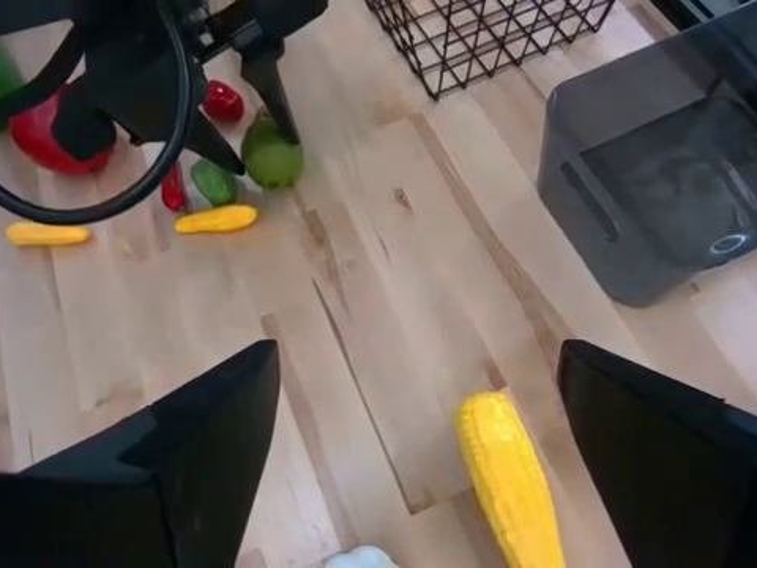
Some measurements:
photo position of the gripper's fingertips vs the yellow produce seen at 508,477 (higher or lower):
higher
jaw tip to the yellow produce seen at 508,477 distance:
19 centimeters
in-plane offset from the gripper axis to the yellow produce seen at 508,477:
right 6 centimeters, then down 14 centimeters
